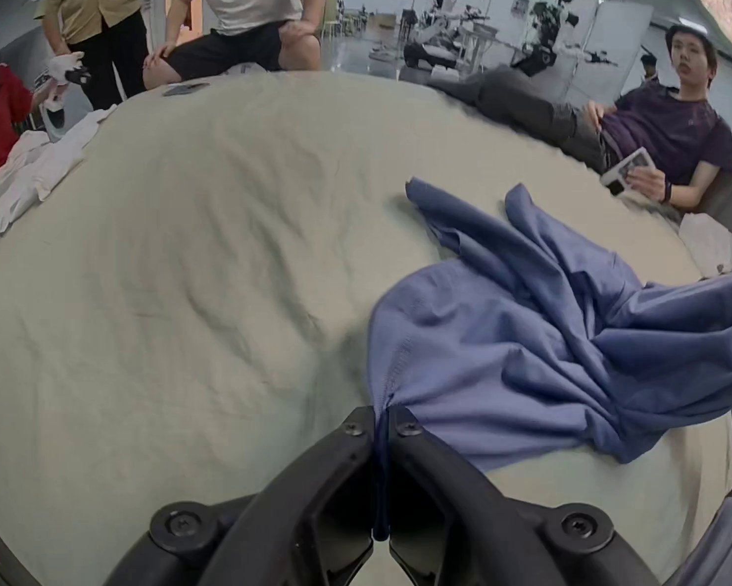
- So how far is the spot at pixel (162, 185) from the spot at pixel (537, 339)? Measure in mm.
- Around 453 millimetres.
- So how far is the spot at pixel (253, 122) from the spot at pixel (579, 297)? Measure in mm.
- Around 542 millimetres.
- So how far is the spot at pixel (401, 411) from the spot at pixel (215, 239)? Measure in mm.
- Around 237 millimetres.
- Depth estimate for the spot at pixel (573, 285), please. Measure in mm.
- Looks like 233 millimetres.
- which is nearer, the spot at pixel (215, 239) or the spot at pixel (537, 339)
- The nearer one is the spot at pixel (537, 339).
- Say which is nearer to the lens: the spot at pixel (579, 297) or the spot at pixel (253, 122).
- The spot at pixel (579, 297) is closer to the camera.
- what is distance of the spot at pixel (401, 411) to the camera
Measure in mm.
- The depth is 101 millimetres.
